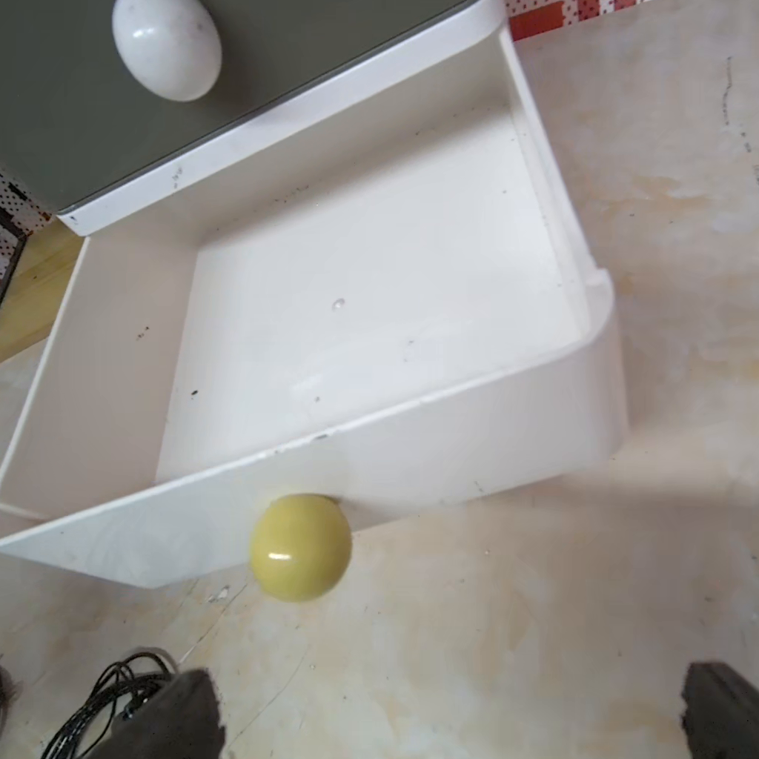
The three-part move needed to put the fingertips on the round white knob at (164, 30) is 8.5 cm to the left, 11.9 cm up and 11.4 cm forward.
Horizontally, the yellow knob at (302, 546) is offset from the gripper to the left.
